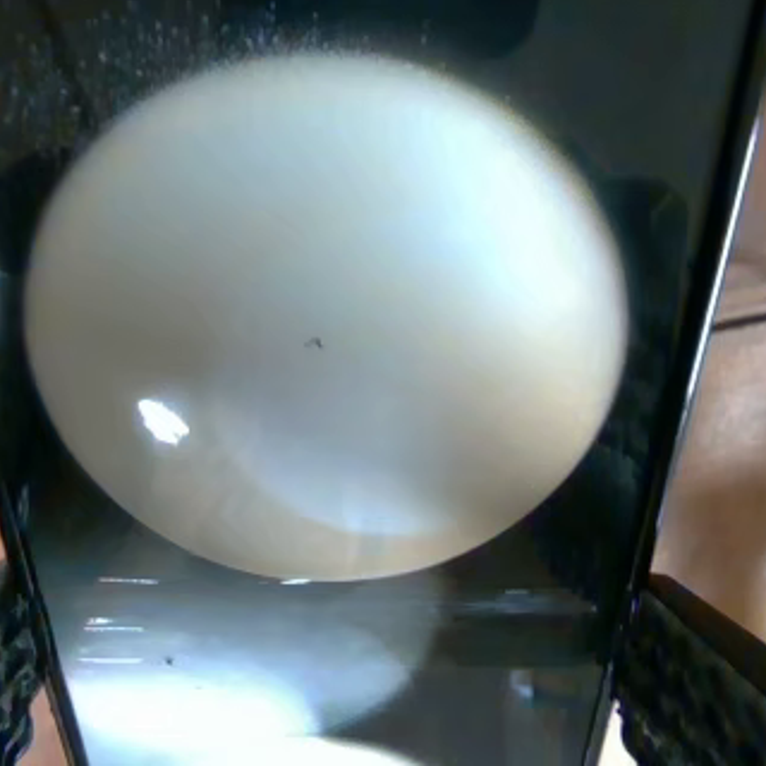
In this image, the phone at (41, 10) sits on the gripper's left.
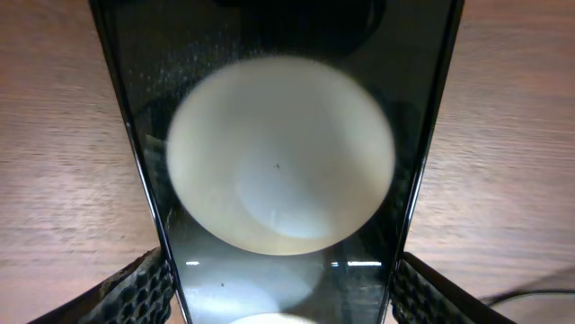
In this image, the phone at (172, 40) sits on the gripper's left.
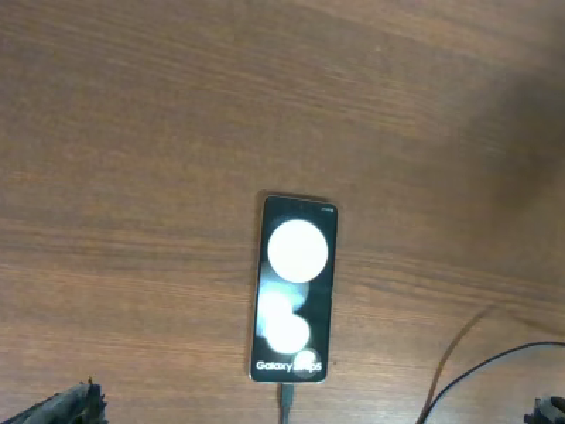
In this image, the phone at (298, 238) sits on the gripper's left.
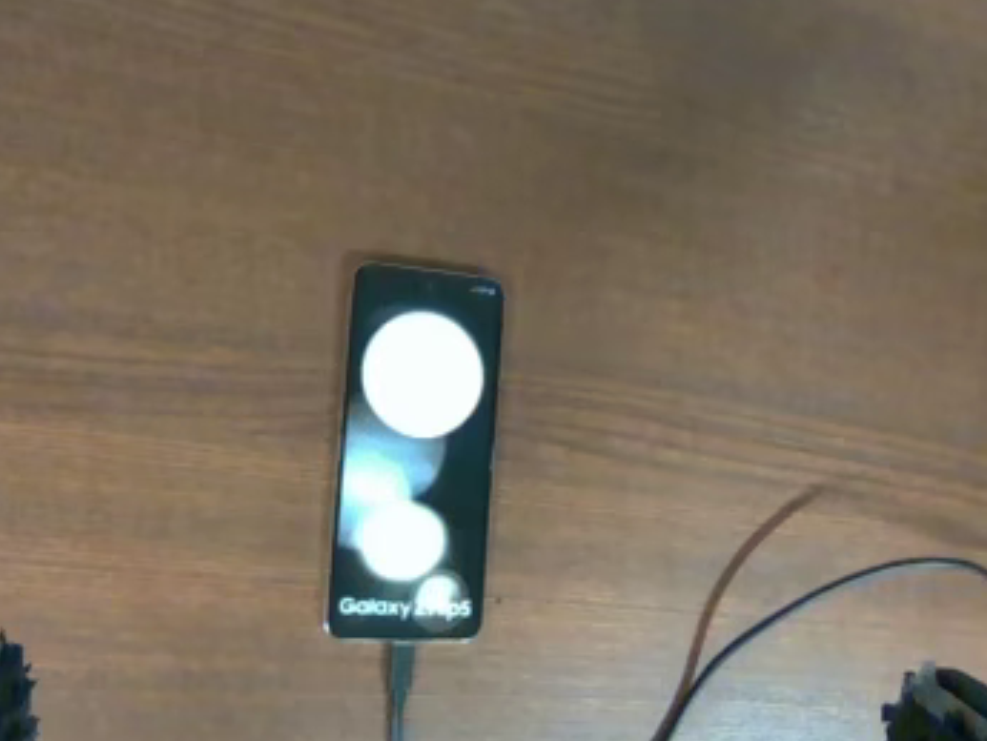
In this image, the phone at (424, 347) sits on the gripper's left.
